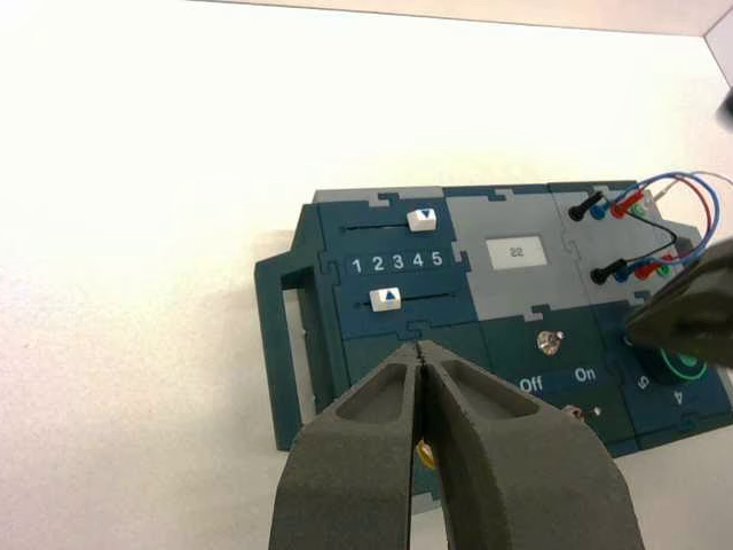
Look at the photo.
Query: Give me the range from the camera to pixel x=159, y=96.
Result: It's 0.447 m away.
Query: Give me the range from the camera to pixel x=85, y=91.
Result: It's 0.431 m away.
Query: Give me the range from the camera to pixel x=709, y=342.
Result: It's 0.263 m away.
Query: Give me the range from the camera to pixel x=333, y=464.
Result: It's 0.074 m away.
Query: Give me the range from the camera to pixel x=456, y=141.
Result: It's 0.516 m away.
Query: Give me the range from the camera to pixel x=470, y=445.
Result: It's 0.084 m away.
